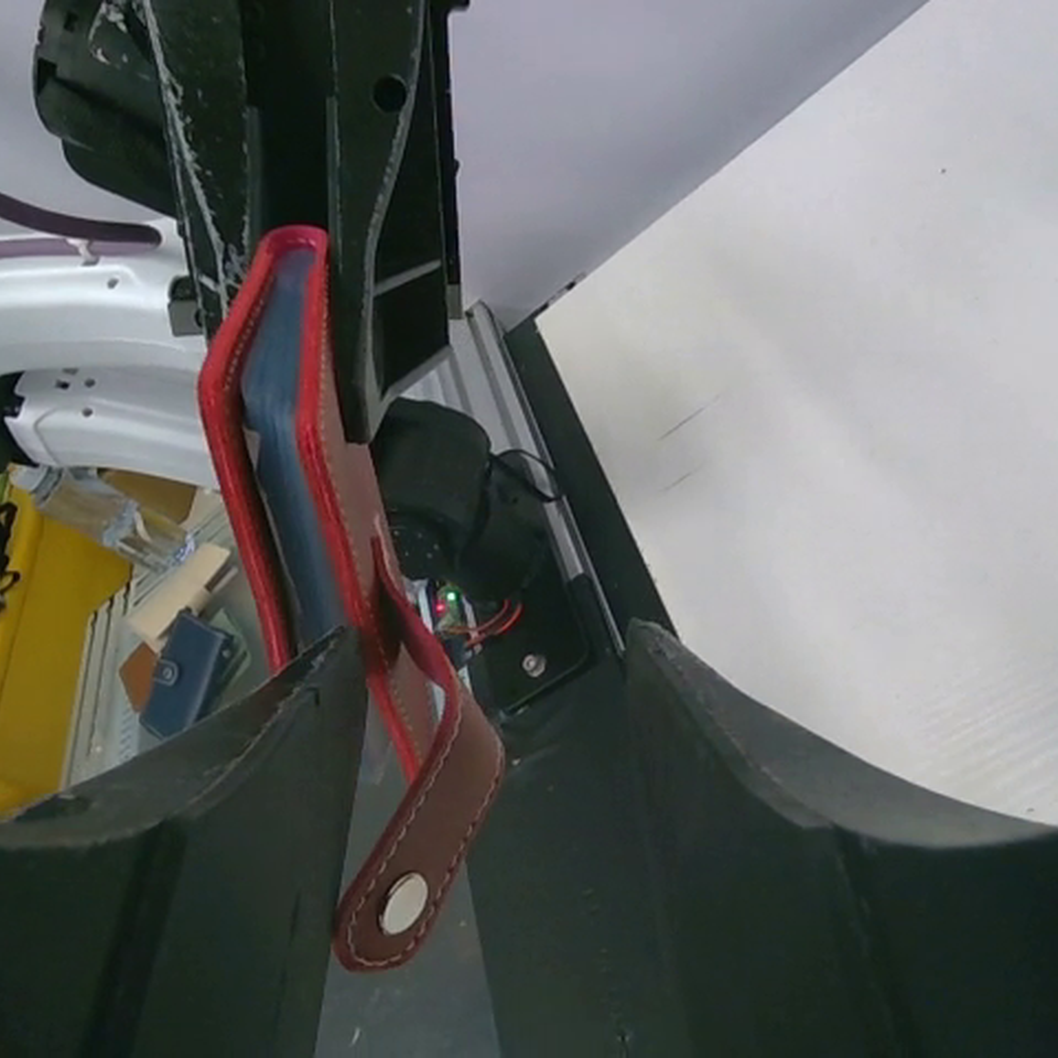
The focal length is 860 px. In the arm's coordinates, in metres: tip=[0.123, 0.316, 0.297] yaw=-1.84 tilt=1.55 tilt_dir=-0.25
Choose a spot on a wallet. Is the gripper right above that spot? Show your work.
Wallet: at (305, 505)
Spot straight below the gripper: (947, 948)
Error right in the image ≈ -0.005 m
Error up in the image ≈ 0.006 m
Image right, in the arm's axes = (cos(yaw), sin(yaw)) = (cos(-1.84), sin(-1.84)) = (-0.266, -0.964)
Image up, in the arm's axes = (-sin(yaw), cos(yaw)) = (0.964, -0.266)
Move = error right * image right + error up * image up = -0.005 * (-0.266, -0.964) + 0.006 * (0.964, -0.266) = (0.007, 0.003) m
Goal = tip + move = (0.123, 0.316) + (0.007, 0.003) = (0.130, 0.319) m
Distance to move = sqrt(0.007^2 + 0.003^2) = 0.008 m
Lined up (within 0.02 m)? 0.008 < 0.02, so yes
